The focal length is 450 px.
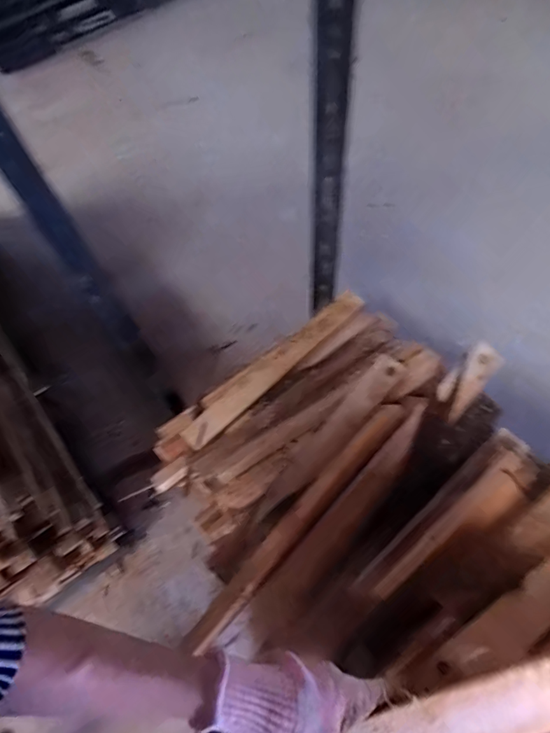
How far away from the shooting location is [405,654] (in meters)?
0.547

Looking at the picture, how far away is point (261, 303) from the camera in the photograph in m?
1.652

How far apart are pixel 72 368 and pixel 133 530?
0.549m

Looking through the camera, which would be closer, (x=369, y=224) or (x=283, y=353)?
(x=283, y=353)

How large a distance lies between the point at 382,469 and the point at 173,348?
1005mm

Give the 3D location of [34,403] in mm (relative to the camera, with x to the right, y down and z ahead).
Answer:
(-633, 96, 1182)

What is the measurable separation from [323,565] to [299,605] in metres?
0.066

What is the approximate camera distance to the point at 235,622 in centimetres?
64.1

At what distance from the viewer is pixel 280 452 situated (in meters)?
0.804

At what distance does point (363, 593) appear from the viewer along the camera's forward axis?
0.623 meters

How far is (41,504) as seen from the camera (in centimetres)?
83.9

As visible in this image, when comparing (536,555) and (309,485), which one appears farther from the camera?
(309,485)

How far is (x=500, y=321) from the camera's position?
145.6cm

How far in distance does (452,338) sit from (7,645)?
4.736 feet

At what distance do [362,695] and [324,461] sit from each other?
0.441 meters

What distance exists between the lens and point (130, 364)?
1.514 metres

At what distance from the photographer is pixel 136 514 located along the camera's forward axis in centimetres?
122.9

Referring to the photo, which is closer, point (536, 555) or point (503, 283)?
point (536, 555)

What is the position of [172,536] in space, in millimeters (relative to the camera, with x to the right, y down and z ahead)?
(-267, 444, 1176)

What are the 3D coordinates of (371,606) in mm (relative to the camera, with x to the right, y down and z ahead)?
(129, 322, 603)

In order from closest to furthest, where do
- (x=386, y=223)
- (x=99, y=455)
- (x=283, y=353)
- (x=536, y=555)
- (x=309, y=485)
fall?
1. (x=536, y=555)
2. (x=309, y=485)
3. (x=283, y=353)
4. (x=99, y=455)
5. (x=386, y=223)

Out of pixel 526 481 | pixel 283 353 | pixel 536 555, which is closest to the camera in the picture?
pixel 536 555

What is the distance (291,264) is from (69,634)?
5.001 ft
